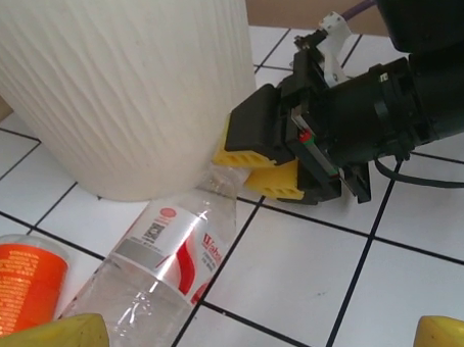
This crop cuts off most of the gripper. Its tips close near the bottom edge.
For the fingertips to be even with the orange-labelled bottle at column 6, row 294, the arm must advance 6 in.
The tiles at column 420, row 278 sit 9 in from the gripper's fingertips.
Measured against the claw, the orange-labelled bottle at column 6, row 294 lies left.
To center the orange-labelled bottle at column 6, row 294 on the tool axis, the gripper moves 7 in to the left and 4 in down.
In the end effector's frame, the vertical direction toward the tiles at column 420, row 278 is down.
